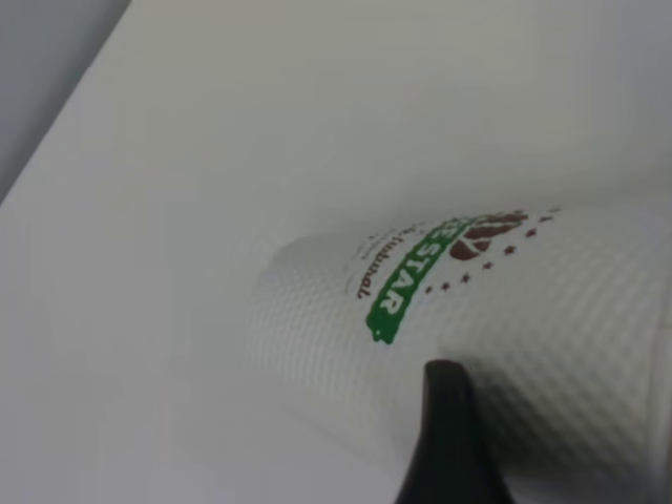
Which is at a greater distance from the camera, pixel [203, 272] or pixel [68, 193]? Use a full sentence.
Answer: Between pixel [203, 272] and pixel [68, 193], the greater distance from the camera belongs to pixel [68, 193].
Is it the case that pixel [567, 112] is closer to the camera than pixel [76, 163]? Write 1 for yes and 0 for no.
Answer: 1
Estimate how far from the lens pixel [97, 437] is. Tell me briefly.
Answer: The picture puts pixel [97, 437] at a depth of 354 mm.
Estimate depth: pixel [250, 147]. Use a full sentence.
Answer: From where the picture was taken, pixel [250, 147] is about 285 mm away.
Pixel [309, 100] is how far from the camera? Tell me briefly.
Answer: The picture puts pixel [309, 100] at a depth of 265 mm.
Pixel [203, 272] from pixel [76, 163], distance? Use a full sentence.
Answer: Pixel [76, 163] lies at a distance from pixel [203, 272] of about 121 mm.
